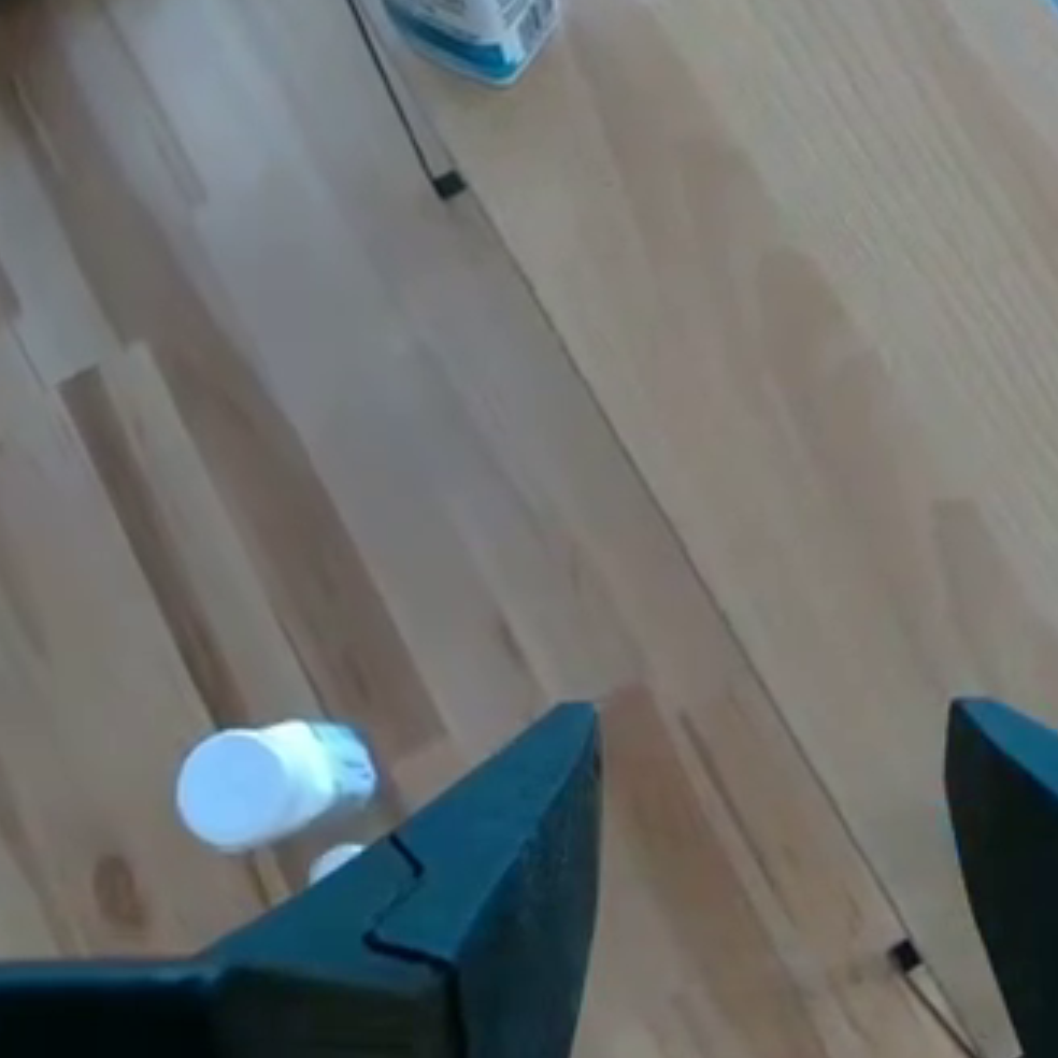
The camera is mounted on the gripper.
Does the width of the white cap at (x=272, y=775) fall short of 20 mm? No
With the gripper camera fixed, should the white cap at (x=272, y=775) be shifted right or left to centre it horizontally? Right
